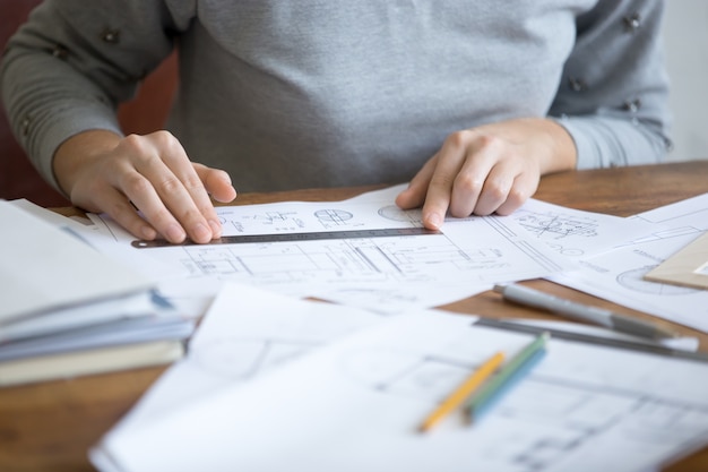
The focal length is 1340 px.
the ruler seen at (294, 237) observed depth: 120.0 centimetres.
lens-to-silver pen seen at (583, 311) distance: 104.5 centimetres.
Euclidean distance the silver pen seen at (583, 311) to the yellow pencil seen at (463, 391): 17.0 centimetres.
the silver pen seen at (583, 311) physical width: 1.1 centimetres.
